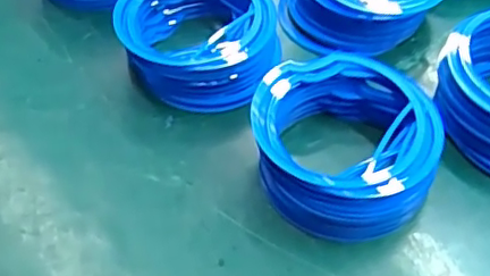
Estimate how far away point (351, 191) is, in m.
0.355
